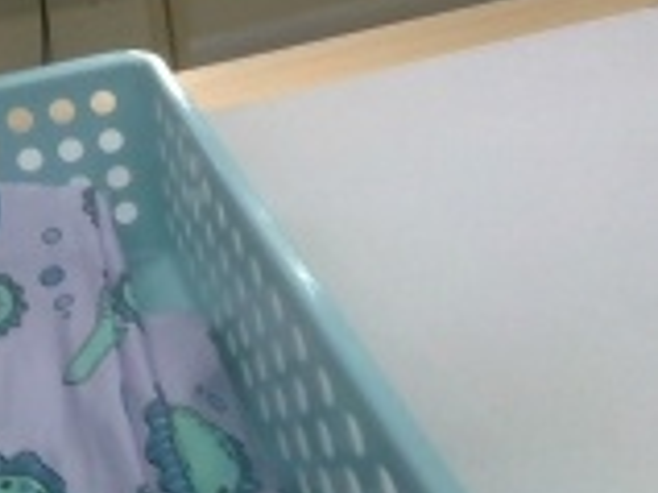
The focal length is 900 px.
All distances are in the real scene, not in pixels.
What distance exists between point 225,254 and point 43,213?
85 millimetres

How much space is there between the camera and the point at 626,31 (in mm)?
518

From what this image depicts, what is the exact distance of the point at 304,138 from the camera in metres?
0.430

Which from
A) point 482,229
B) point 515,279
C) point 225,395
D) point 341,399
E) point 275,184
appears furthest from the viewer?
point 275,184

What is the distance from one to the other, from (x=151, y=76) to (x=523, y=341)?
157mm

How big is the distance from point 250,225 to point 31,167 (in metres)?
0.132

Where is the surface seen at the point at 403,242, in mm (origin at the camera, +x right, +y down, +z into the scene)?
(29, -2, 358)

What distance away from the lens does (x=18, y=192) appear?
12.27 inches

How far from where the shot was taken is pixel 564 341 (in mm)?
311

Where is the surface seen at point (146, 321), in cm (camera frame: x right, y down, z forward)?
(-5.8, 2.3, 28.4)

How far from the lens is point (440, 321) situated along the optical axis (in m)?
0.320

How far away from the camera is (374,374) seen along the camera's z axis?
0.180m

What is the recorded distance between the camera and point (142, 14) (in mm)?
1508

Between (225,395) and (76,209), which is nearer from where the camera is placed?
(225,395)

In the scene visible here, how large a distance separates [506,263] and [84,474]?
0.179 meters

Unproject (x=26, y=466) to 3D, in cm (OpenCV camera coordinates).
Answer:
(-8.0, 5.8, 23.7)

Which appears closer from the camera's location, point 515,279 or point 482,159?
point 515,279

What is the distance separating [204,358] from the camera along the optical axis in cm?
27.2

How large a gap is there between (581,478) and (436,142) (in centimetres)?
19.5

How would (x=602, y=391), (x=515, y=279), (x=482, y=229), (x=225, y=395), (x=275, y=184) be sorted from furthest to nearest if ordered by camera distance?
(x=275, y=184), (x=482, y=229), (x=515, y=279), (x=602, y=391), (x=225, y=395)

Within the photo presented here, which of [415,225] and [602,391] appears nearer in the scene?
[602,391]

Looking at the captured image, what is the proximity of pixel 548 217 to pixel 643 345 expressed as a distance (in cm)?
7.8

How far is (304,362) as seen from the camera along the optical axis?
8.27 inches
